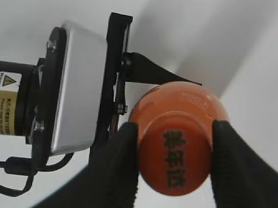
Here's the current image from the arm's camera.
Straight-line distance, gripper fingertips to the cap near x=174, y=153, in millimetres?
8
